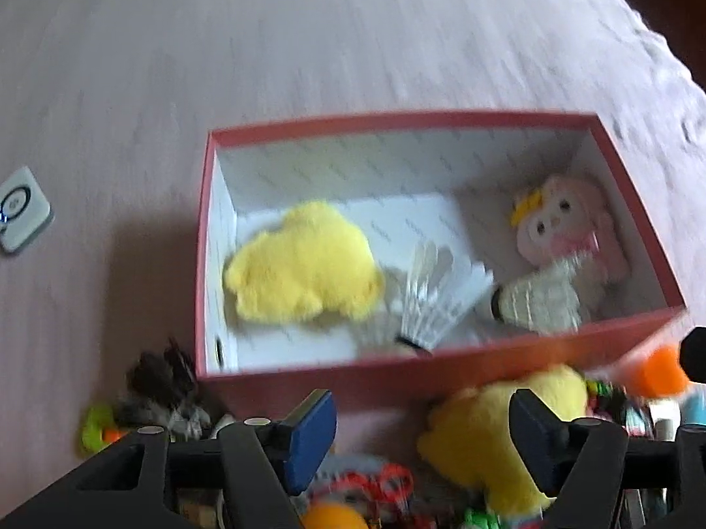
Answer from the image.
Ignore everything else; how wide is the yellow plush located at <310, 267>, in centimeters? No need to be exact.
Approx. 10 cm
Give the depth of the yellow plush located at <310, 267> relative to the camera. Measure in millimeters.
Approx. 304 mm
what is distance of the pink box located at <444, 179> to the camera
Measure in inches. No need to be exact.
Approx. 15 in
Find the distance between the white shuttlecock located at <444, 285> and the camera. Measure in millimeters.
Approx. 304 mm
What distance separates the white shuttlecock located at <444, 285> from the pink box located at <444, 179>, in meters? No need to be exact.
Approx. 0.11 m
